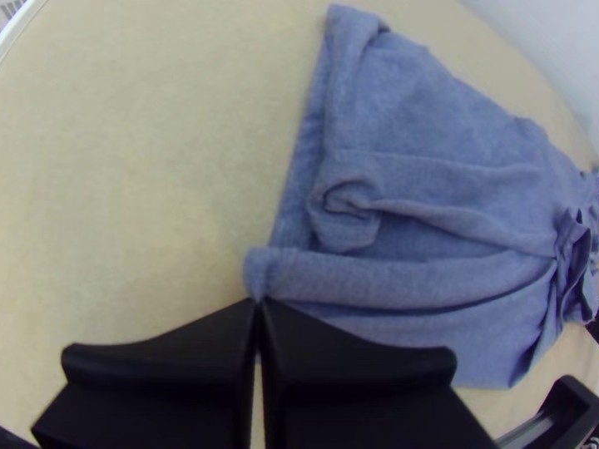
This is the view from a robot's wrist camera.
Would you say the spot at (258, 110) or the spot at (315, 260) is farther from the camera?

the spot at (258, 110)

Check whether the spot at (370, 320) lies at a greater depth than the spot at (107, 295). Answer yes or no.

yes

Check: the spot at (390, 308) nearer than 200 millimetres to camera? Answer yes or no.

yes

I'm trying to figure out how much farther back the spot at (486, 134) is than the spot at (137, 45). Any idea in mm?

70 millimetres

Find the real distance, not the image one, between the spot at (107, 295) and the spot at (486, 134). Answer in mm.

311 millimetres

